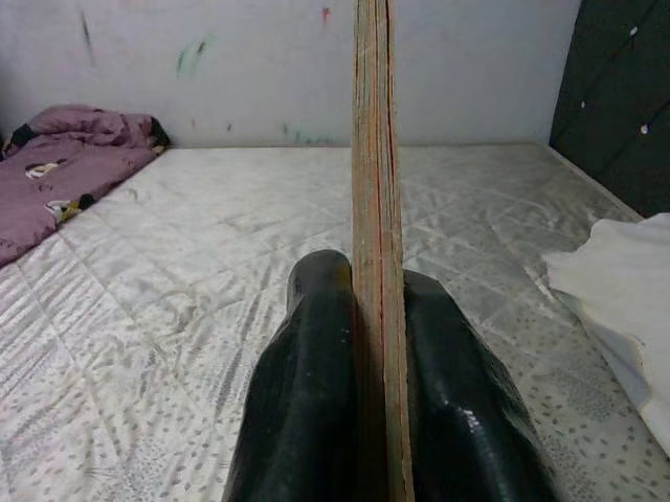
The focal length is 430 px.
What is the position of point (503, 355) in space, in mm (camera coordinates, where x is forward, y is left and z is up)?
(606, -237, -150)

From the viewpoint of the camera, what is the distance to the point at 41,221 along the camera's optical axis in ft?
3.14

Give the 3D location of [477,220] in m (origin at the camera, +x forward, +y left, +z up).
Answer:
(0.957, -0.317, 0.068)

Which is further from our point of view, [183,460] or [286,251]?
[286,251]

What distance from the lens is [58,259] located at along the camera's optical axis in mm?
859

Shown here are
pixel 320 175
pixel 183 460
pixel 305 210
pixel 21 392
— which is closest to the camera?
pixel 183 460

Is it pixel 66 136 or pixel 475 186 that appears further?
pixel 66 136

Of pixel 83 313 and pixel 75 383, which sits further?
pixel 83 313

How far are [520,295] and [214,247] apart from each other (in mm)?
596

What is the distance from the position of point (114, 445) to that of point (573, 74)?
1.40 meters

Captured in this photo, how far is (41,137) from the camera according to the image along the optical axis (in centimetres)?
138.8

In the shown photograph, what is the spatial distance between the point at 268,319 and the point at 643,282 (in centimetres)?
53.1

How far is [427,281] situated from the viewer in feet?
0.27

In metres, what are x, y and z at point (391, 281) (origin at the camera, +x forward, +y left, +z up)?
(0.070, -0.009, -0.005)

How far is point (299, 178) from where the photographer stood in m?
1.20

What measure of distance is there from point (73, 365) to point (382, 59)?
2.235ft

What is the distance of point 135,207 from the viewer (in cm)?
106.3

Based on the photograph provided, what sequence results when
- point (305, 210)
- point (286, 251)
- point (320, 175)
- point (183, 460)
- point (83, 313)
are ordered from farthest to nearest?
point (320, 175)
point (305, 210)
point (286, 251)
point (83, 313)
point (183, 460)

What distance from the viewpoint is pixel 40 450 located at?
1.628 ft

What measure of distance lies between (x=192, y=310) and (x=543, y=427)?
54.1 centimetres

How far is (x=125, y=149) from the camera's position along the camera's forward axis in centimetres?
133.0

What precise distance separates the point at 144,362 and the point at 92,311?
182mm

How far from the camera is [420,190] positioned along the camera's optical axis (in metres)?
1.10
